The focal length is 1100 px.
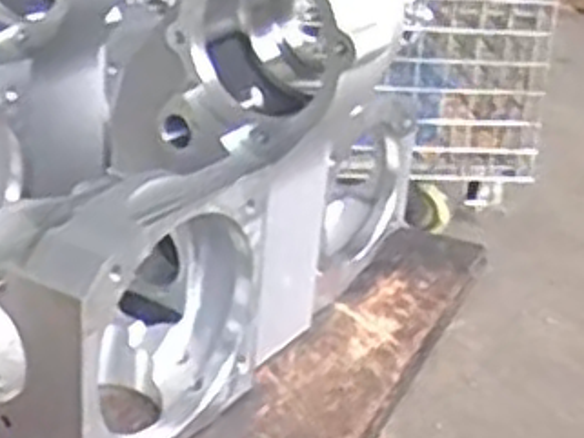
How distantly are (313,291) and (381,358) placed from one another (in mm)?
83

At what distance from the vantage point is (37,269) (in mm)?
645

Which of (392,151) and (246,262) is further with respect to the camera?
(392,151)

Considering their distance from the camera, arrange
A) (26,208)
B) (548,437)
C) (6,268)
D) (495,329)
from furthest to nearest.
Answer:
(495,329) > (548,437) > (26,208) > (6,268)

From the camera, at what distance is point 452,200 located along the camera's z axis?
7.054 feet

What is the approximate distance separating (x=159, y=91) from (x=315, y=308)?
24.2 cm

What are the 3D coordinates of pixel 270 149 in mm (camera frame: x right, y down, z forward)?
(-15, -47, 757)

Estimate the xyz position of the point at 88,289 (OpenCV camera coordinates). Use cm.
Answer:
(-11.7, 4.1, 63.0)

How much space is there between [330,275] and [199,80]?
240mm

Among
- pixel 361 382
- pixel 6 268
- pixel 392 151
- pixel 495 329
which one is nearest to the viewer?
pixel 6 268

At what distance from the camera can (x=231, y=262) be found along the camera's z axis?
0.791m

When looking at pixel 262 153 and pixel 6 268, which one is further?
pixel 262 153

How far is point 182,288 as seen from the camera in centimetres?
81.2

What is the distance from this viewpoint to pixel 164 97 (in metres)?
0.791

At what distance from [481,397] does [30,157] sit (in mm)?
984

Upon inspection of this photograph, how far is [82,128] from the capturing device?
1018mm

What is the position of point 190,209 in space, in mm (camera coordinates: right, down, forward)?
(-65, -6, 706)

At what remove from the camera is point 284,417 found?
31.70 inches

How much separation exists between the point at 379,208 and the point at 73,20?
31.4cm

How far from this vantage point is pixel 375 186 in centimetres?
100.2

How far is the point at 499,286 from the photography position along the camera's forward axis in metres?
2.045

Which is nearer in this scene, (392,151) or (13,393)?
(13,393)

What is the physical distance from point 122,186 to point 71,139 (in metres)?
0.337
